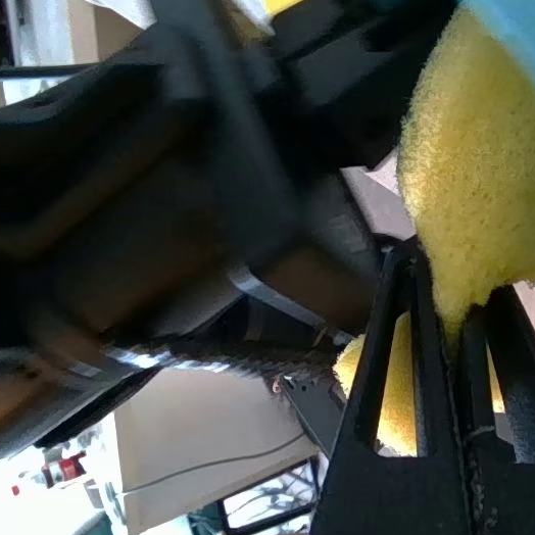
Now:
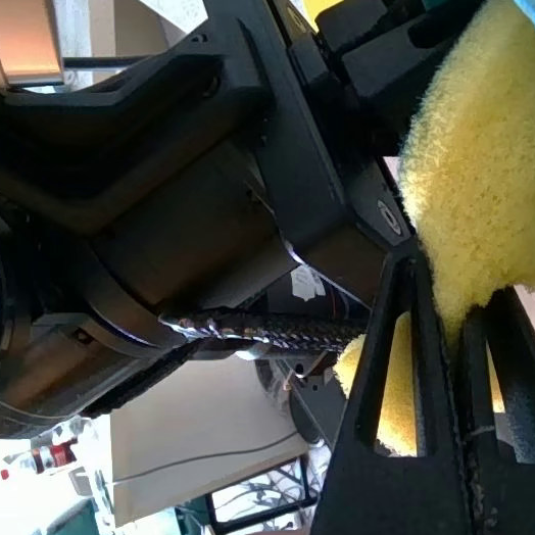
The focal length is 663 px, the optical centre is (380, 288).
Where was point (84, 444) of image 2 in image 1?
[92, 457]
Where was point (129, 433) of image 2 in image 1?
[135, 443]
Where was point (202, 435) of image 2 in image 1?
[209, 442]
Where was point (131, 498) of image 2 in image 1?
[142, 508]
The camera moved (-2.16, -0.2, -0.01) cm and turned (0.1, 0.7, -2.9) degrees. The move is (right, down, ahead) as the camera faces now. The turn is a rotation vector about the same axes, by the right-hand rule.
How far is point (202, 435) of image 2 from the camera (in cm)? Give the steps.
In image 1: (209, 442)
Lens distortion: small
With the camera's turn undone = (209, 442) rotated by (-0.1, -0.7, 2.9) degrees = (193, 435)
Disparity in x = 193 - 202 = -9 px, too small to triangulate
Depth by eye ~ 167.3 cm
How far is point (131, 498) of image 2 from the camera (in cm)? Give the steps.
In image 1: (142, 508)
Lens distortion: small
With the camera's turn undone = (142, 508) rotated by (-0.1, -0.7, 2.9) degrees = (122, 498)
Disparity in x = 122 - 131 = -9 px, too small to triangulate
Depth by eye ~ 157.4 cm
